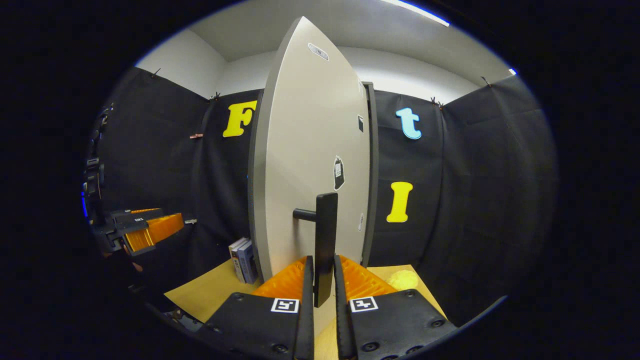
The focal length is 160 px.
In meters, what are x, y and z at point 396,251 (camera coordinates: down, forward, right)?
(0.602, 1.043, 0.584)

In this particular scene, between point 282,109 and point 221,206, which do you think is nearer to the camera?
point 282,109

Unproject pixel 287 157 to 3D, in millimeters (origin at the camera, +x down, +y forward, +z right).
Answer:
(-25, 135, -29)

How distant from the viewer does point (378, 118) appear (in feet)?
3.215

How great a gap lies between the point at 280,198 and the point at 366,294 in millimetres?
104

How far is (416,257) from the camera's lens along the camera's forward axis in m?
1.023

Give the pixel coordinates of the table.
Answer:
[210, 292]

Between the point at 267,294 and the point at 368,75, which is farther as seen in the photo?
the point at 368,75

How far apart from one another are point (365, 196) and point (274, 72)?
1.164 ft

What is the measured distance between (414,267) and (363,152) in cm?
132.4

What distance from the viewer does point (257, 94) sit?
95.1 centimetres

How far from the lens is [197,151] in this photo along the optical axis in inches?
34.62

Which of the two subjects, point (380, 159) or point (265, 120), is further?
point (380, 159)

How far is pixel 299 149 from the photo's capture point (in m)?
0.150

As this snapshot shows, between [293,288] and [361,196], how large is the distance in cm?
30.7

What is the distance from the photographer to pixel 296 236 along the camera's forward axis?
0.479 ft

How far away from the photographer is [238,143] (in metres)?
0.946

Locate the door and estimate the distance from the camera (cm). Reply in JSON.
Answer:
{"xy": [310, 165], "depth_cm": 16.5}

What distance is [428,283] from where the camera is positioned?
2.738ft
